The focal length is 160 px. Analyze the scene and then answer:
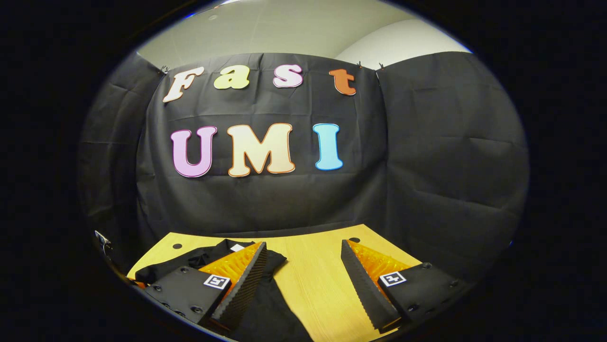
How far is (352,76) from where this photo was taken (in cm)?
83.6

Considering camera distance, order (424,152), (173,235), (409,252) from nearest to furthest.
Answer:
(173,235), (424,152), (409,252)

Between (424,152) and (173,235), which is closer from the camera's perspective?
(173,235)

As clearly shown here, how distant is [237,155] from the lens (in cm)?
72.5

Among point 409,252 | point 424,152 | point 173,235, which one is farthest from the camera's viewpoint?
point 409,252

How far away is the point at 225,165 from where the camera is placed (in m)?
0.717

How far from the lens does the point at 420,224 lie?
719 mm

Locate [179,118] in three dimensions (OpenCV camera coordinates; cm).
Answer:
(-68.3, -43.5, 60.3)

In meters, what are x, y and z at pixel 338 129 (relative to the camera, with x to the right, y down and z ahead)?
(0.223, -0.373, 0.839)

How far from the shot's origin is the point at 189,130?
635 millimetres

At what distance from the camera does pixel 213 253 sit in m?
0.489

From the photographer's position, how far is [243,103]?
710mm

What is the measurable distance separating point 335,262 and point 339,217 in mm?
471

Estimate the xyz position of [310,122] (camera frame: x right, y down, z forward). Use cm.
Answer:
(6.1, -40.0, 80.4)

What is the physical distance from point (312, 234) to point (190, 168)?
729 mm

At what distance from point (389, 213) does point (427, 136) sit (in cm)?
65.5

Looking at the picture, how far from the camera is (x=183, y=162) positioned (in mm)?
646

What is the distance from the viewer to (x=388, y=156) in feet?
3.075

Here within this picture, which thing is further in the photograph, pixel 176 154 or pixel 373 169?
pixel 373 169

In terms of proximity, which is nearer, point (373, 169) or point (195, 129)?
point (195, 129)

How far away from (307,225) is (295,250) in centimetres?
30.1

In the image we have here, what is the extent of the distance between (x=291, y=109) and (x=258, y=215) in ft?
2.239

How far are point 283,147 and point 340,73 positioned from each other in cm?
77.1
